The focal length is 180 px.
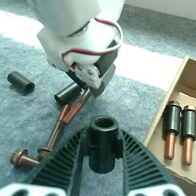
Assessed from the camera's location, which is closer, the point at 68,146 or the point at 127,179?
the point at 127,179

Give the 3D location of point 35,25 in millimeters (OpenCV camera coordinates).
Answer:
(-117, -137, 360)

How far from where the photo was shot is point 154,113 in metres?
0.242

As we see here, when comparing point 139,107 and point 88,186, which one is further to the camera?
point 139,107

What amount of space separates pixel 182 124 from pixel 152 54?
0.147m

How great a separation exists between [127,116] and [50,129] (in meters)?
0.097

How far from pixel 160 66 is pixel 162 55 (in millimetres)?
30

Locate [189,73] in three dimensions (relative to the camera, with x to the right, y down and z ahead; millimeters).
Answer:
(130, -35, 251)

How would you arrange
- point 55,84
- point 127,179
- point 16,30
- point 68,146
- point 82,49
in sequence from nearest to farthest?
point 127,179, point 68,146, point 82,49, point 55,84, point 16,30

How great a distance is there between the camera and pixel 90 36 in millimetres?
157

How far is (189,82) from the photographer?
0.262 metres

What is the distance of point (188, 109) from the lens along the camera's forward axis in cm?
22.2

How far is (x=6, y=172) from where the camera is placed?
19.8 centimetres

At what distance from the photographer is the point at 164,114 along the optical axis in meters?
0.231

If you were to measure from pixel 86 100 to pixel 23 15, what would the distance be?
0.254m

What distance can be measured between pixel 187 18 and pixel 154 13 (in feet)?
0.236

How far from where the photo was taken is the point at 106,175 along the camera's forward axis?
195mm

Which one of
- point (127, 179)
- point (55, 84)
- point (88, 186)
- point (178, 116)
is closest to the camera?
point (127, 179)

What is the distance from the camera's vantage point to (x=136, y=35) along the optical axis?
1.148 ft

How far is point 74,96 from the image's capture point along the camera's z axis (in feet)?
0.818

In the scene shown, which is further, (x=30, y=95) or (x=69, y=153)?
(x=30, y=95)

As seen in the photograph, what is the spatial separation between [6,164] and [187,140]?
0.199 metres

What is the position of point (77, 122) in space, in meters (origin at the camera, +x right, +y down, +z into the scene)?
(-0.025, 0.030, 0.233)
